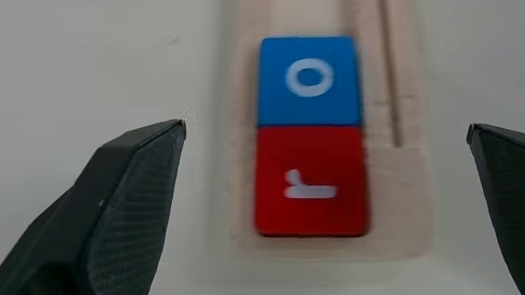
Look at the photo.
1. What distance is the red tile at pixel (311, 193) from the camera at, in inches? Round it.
5 inches.
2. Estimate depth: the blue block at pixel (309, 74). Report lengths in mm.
139 millimetres.
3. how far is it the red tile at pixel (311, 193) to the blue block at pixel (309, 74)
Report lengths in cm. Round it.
4 centimetres.
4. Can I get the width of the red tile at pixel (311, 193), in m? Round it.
0.03 metres.
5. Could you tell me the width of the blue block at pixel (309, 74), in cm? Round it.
3 centimetres.
